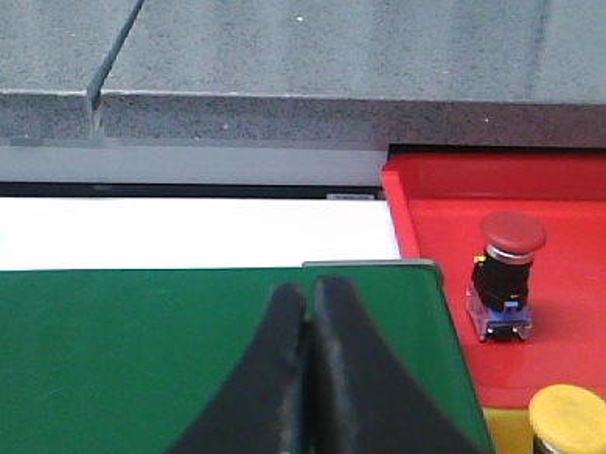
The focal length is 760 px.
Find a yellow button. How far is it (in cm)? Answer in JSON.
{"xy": [571, 417], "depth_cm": 33.6}
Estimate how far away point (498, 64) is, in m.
0.632
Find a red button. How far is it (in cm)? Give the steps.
Pixel: (516, 233)
Endpoints: (484, 233), (546, 233)
Size in the image = 546 − 484 = 62 px
True size ≈ 3.6 cm
Distance from the camera = focal length × true size / size in the image = 760 × 3.6 / 62 = 44.1 cm
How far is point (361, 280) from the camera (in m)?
0.418
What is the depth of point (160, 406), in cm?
34.2
